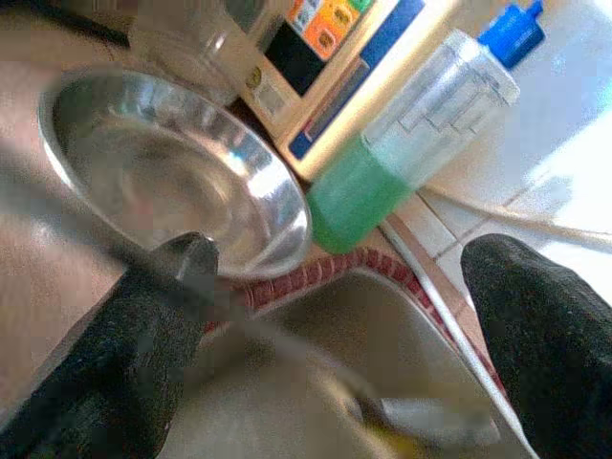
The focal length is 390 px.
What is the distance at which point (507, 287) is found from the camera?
78 millimetres

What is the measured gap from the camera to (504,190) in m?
0.394

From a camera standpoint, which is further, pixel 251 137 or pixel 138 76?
pixel 251 137

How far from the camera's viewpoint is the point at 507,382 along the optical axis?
0.078 m

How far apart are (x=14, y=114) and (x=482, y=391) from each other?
1.291ft

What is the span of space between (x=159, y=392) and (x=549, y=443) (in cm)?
6.9

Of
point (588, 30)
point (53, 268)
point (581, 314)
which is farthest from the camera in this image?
point (588, 30)

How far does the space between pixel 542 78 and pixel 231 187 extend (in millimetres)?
315

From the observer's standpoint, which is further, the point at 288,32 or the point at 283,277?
the point at 288,32

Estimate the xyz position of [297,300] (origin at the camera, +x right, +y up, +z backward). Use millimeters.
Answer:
(-7, -55, -278)

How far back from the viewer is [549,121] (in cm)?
36.7

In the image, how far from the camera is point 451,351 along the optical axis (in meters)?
0.349

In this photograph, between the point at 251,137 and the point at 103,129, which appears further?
the point at 251,137

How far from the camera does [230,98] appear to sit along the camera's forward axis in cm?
31.6

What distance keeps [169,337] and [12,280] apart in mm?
116

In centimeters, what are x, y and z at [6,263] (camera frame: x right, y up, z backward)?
(-11.9, -1.5, -15.1)

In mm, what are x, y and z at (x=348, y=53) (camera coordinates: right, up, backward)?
(29, 123, -276)

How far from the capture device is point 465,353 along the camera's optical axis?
347 millimetres

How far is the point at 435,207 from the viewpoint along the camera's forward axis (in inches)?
17.07

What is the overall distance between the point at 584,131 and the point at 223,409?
406mm

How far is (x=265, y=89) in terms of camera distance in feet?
1.048

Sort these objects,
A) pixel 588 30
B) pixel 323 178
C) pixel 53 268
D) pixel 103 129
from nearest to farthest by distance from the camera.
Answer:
pixel 53 268 < pixel 103 129 < pixel 323 178 < pixel 588 30

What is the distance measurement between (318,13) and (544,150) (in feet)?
0.828
